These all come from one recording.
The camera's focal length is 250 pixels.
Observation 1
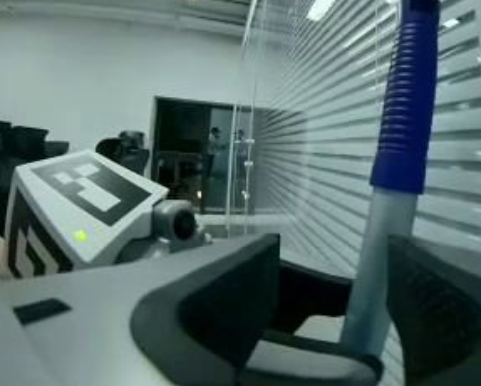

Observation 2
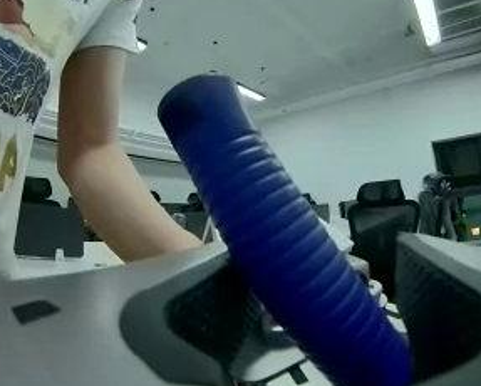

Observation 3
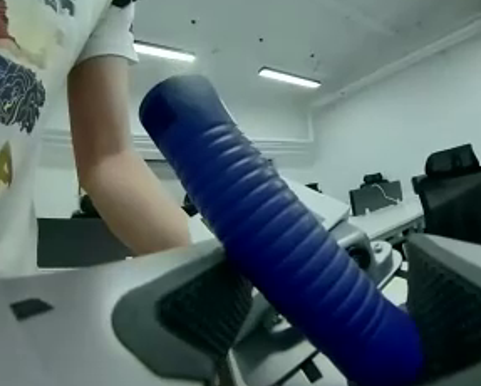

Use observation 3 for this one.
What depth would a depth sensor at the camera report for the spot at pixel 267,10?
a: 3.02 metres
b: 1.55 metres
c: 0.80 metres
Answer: a
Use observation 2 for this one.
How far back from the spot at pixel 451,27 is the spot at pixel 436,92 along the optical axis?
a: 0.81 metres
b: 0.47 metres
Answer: a
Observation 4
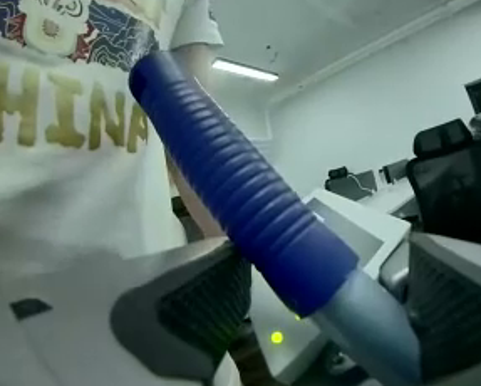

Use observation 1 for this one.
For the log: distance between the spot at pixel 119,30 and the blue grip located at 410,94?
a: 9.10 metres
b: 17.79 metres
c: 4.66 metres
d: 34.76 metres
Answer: c
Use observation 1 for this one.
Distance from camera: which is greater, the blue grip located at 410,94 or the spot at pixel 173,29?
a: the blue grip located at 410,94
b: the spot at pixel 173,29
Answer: b
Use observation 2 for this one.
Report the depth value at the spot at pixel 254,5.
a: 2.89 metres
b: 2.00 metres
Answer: a
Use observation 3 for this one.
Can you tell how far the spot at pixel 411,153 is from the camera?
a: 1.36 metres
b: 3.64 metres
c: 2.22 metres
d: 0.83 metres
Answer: b
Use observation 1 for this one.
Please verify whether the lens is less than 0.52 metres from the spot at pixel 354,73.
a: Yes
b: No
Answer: a
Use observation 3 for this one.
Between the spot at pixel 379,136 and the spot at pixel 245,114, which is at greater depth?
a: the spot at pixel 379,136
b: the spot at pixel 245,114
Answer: b
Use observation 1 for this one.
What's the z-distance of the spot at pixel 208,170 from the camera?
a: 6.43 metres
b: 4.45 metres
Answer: b
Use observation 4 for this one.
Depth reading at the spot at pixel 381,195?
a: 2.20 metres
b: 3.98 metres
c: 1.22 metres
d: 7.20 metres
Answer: a
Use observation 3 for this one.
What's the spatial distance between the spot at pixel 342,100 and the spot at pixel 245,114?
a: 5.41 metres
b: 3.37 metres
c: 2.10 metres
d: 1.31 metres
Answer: c
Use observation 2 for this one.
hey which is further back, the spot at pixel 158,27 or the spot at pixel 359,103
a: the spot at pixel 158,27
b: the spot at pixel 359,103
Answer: b
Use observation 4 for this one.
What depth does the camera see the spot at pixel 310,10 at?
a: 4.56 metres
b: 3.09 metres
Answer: b
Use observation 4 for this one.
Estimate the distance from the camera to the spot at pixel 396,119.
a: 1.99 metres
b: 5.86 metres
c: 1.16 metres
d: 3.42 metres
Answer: d
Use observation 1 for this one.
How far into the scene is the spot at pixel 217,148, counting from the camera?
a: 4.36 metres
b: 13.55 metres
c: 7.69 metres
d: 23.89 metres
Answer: a
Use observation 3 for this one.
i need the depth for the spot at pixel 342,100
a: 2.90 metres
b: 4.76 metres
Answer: b
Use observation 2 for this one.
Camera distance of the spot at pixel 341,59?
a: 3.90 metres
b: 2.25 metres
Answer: a
